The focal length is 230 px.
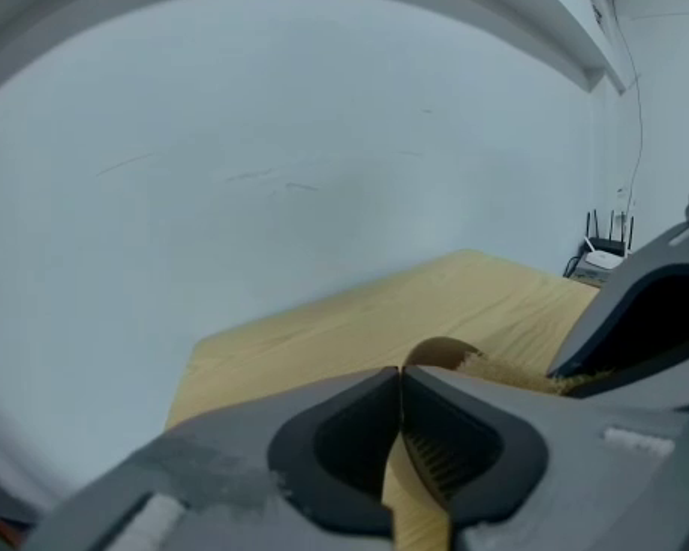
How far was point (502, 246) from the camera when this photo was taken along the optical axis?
51.7 cm

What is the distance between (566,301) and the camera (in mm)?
234

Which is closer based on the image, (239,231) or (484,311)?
(484,311)

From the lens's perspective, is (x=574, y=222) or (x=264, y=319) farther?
(x=574, y=222)

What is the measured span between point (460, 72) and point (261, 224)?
1.714 ft

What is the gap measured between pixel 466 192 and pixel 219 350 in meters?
0.560

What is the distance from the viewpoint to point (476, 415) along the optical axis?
6.0cm

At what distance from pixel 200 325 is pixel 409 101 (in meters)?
0.549

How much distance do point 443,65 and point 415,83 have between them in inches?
3.89

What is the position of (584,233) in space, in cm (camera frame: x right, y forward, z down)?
(107.5, 66.5, -16.6)

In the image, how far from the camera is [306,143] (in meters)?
0.329

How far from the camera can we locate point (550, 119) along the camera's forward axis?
437 millimetres

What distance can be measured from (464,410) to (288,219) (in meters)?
0.350

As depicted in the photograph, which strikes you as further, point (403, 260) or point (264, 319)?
point (403, 260)

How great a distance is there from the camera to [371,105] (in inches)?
13.02

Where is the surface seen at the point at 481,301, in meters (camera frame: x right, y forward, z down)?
(0.201, 0.299, 0.042)

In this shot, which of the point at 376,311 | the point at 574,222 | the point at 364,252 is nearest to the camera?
the point at 376,311

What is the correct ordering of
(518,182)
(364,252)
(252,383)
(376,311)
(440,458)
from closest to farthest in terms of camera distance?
(440,458)
(252,383)
(376,311)
(364,252)
(518,182)

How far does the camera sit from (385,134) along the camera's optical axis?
355mm

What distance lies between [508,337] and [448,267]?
207mm

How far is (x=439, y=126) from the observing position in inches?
14.71

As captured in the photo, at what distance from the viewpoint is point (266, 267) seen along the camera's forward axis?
1.224 feet

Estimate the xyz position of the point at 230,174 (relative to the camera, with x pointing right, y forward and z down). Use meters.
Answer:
(-0.177, 0.314, -0.146)
